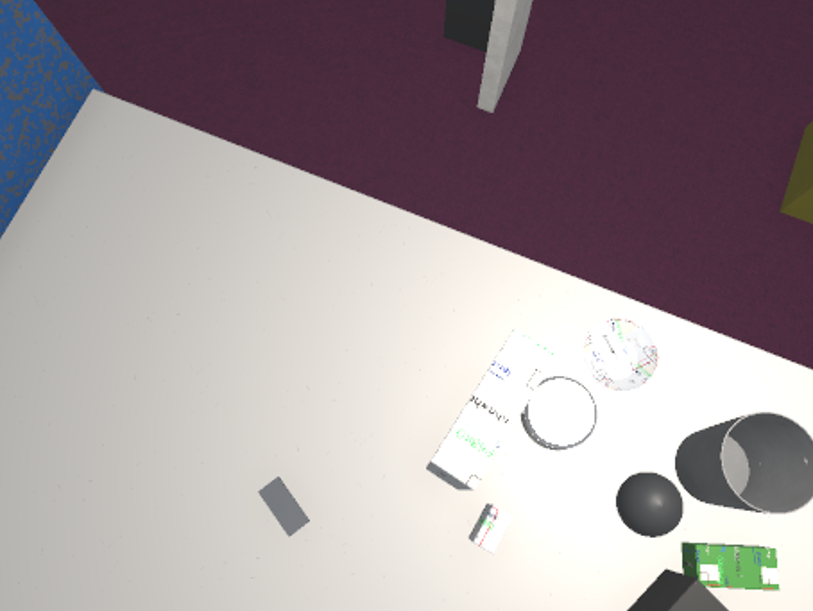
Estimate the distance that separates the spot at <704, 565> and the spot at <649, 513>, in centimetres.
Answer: roughly 9 cm
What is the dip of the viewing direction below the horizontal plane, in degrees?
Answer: roughly 74 deg
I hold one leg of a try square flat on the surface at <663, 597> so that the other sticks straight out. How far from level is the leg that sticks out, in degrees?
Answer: roughly 0 deg
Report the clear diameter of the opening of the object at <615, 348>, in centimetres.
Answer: roughly 9 cm
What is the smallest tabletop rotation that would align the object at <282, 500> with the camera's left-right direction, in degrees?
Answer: roughly 53 deg
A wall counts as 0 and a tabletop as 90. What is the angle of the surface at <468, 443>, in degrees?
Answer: roughly 90 deg
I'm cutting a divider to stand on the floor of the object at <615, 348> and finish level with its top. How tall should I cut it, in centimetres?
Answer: roughly 2 cm
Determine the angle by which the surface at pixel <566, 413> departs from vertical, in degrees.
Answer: roughly 90 deg
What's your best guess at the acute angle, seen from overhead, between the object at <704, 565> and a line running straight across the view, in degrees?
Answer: roughly 3 deg
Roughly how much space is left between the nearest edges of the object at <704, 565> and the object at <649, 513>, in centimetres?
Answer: roughly 3 cm
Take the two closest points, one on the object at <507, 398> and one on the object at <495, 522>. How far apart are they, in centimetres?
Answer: roughly 4 cm
